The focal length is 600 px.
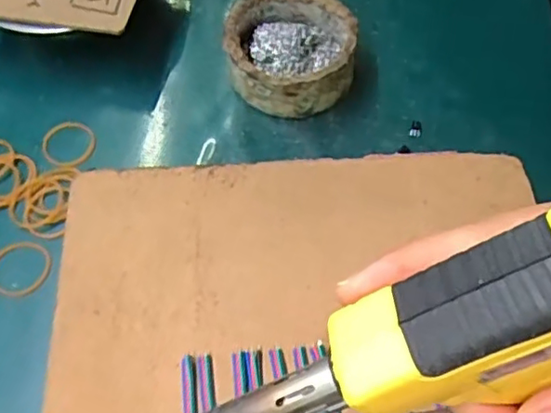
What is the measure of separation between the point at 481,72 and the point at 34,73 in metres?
0.318

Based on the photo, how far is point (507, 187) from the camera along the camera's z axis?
13.27 inches

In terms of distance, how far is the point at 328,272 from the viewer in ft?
1.044

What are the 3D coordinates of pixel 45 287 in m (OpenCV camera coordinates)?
(-0.124, 0.044, 0.344)

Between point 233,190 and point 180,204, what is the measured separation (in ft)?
0.100

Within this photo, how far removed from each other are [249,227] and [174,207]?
0.044 metres

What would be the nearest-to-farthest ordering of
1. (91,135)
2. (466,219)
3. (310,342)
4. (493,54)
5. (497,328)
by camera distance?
(497,328)
(310,342)
(466,219)
(91,135)
(493,54)

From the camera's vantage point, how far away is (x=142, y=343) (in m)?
0.307

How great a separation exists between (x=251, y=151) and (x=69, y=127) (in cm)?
11.8

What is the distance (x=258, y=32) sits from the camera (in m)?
0.412

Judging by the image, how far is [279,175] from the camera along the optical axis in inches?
13.94

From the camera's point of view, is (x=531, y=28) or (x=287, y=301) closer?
(x=287, y=301)

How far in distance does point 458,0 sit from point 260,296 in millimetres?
301

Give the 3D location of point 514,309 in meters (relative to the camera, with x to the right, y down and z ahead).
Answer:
(0.054, 0.023, 0.133)

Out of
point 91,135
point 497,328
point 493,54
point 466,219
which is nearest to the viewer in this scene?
point 497,328

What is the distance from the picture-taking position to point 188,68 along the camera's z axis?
0.420 m

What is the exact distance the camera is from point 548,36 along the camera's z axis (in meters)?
0.473

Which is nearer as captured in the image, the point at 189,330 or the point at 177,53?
the point at 189,330

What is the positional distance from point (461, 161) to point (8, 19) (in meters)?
0.296

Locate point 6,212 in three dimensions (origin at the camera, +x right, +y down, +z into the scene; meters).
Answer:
(-0.156, 0.004, 0.371)

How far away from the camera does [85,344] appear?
1.016 feet

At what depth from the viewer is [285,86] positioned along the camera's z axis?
371 mm

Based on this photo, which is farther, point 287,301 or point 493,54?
point 493,54
